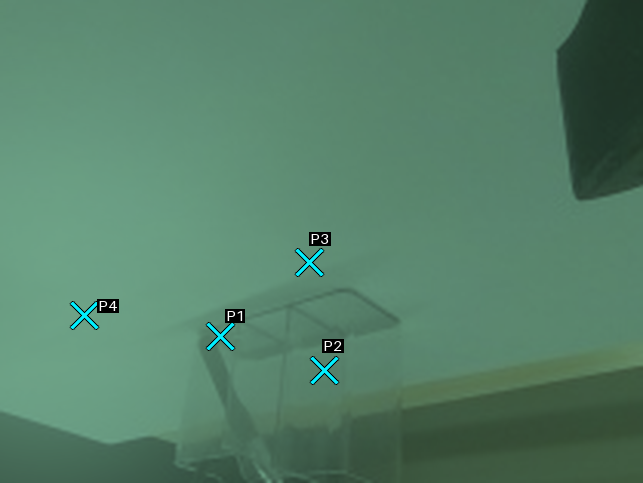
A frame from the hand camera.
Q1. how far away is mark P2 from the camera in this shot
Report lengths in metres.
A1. 0.358 m

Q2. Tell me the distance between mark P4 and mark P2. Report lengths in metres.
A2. 0.172 m

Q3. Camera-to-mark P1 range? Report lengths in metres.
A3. 0.425 m

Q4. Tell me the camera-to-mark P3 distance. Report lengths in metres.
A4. 0.355 m

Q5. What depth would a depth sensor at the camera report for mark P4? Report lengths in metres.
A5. 0.430 m

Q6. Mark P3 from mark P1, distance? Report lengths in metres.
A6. 0.103 m

